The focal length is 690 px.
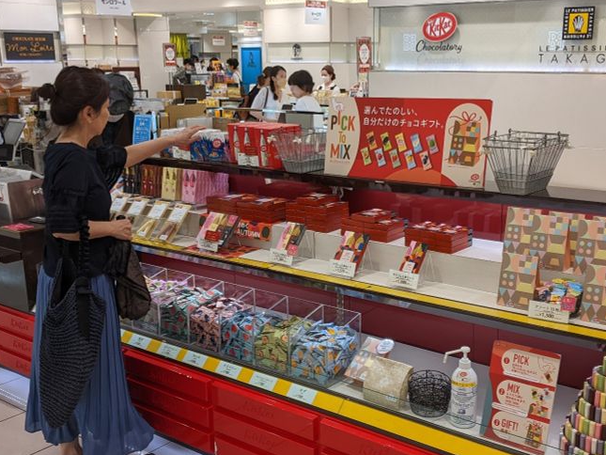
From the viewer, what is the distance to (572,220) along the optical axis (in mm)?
2408

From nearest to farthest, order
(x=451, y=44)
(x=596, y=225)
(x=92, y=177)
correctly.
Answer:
(x=596, y=225) → (x=92, y=177) → (x=451, y=44)

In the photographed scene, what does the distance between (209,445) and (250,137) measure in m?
1.48

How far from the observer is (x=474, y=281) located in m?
2.67

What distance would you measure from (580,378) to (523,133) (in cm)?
102

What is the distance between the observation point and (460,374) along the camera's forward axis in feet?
8.12

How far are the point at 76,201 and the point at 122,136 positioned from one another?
2854mm

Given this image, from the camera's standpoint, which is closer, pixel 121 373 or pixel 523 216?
pixel 523 216

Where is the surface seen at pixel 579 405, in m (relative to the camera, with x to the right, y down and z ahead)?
(0.91, 0.59, 2.22)

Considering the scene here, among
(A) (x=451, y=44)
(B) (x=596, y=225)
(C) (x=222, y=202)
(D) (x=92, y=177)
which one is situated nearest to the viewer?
(B) (x=596, y=225)

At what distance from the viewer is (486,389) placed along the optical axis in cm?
272

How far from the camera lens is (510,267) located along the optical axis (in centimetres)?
246

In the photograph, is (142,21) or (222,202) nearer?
(222,202)

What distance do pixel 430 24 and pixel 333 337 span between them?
2819 mm

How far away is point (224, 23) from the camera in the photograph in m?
27.5

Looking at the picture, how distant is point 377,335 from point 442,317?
0.39 meters

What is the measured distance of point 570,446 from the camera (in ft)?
7.21

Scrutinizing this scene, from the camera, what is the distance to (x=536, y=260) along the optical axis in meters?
2.40

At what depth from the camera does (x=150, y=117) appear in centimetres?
425

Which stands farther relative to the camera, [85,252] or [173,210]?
[173,210]

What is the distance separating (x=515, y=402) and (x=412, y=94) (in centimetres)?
308

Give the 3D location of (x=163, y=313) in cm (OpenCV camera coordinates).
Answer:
(-71, 44, 358)

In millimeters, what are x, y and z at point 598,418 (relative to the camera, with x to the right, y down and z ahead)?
(949, 614, 2148)
